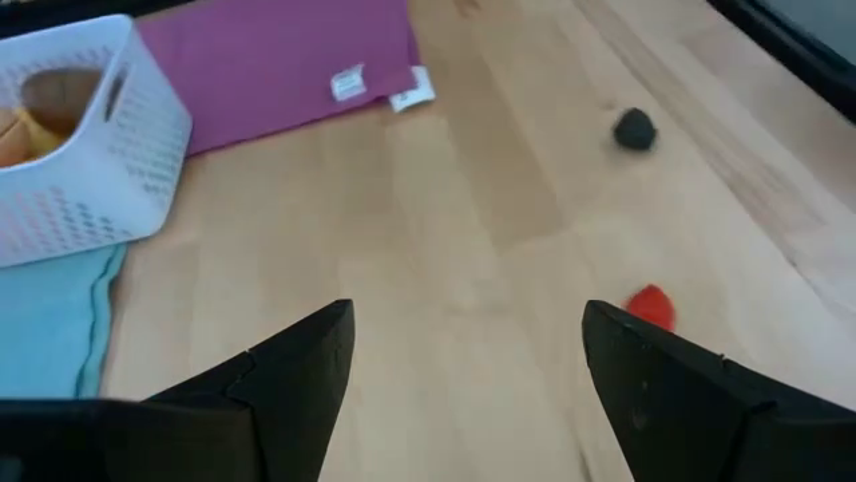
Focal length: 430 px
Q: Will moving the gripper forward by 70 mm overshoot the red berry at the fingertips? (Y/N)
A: N
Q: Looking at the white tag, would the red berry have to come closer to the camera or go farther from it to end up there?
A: Farther
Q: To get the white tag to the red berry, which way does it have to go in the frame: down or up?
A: Down
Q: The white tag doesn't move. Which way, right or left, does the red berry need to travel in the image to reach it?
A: Left
